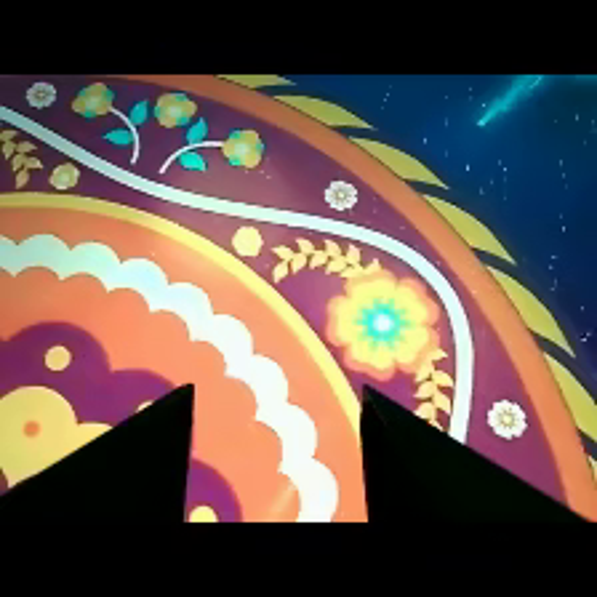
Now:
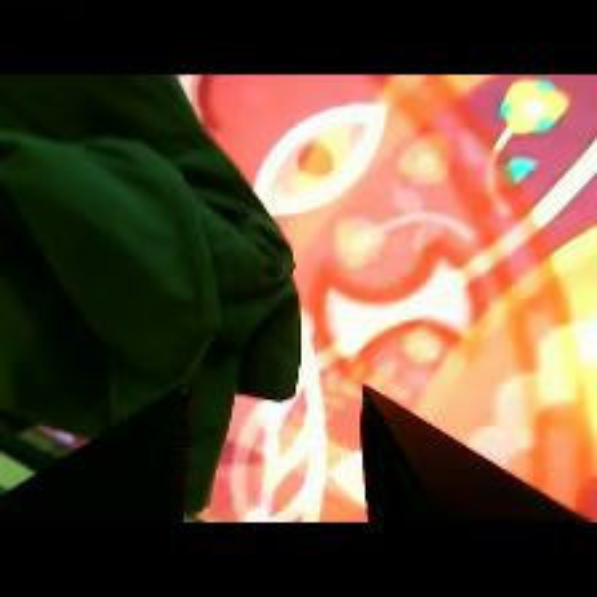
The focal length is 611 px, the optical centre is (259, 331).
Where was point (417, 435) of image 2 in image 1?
on the gripper
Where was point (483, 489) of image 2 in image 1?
on the gripper
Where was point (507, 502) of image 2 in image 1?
on the gripper
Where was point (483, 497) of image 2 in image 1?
on the gripper
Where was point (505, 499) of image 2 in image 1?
on the gripper
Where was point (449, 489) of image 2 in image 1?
on the gripper
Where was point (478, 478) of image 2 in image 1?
on the gripper
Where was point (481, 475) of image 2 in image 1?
on the gripper
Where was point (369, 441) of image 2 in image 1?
on the gripper
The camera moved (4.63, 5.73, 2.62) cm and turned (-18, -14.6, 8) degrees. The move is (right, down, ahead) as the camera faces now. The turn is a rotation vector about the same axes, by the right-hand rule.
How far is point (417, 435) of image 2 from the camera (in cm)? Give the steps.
Match in image 1: it moves with the camera, so can't triangulate
Depth ≈ 13.2 cm
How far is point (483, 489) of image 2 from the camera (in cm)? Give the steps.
Match in image 1: it moves with the camera, so can't triangulate
Depth ≈ 10.8 cm
